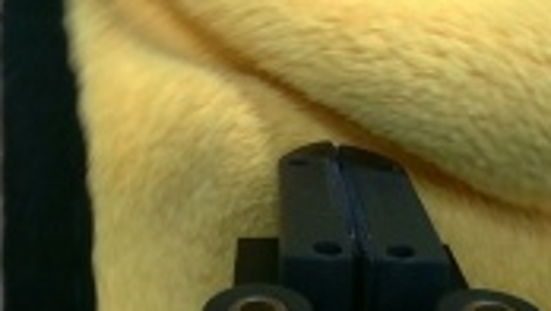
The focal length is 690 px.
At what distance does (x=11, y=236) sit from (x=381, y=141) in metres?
0.055

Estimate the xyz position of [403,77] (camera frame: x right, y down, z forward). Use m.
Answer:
(0.018, -0.011, 0.096)

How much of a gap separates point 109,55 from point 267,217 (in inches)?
1.41

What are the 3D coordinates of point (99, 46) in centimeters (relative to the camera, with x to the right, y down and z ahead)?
(-2.8, -1.7, 10.9)

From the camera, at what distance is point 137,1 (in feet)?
0.371

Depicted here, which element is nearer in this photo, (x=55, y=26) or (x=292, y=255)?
(x=292, y=255)

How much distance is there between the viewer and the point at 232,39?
0.104 m

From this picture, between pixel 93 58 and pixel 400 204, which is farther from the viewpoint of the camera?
pixel 93 58

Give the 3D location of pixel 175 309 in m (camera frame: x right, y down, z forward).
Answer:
(-0.013, 0.021, 0.093)

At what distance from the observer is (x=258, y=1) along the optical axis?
10.3cm

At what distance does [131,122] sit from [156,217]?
0.049 ft

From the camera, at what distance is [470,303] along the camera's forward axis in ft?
0.235

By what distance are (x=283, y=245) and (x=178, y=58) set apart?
1.68 inches

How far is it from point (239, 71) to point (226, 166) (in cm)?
1.7

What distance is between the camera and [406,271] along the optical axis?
0.245 feet

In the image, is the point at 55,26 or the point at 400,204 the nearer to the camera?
the point at 400,204

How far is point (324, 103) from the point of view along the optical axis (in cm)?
10.2

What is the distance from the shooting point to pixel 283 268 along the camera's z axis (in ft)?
0.249

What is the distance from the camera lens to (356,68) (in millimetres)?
98

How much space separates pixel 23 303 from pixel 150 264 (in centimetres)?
1.7

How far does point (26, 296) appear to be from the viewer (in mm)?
89
